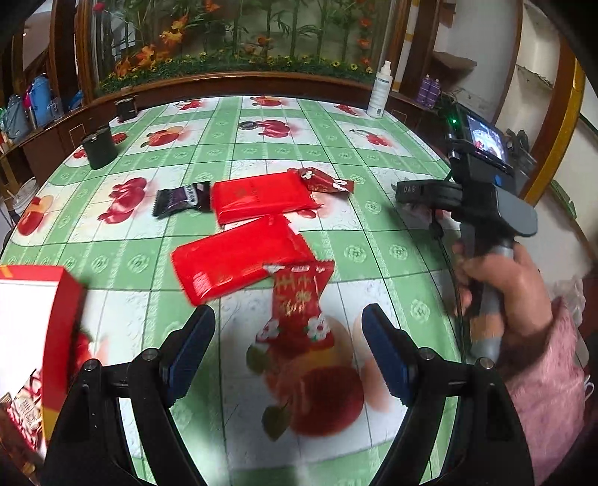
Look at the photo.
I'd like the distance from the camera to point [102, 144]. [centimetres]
25.6
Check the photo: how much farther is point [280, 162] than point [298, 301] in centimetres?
15.9
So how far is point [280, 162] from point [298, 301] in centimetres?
22.0
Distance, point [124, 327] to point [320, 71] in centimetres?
141.4
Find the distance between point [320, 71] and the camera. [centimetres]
102.8
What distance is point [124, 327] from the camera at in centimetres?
14.0
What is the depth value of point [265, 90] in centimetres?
101.6
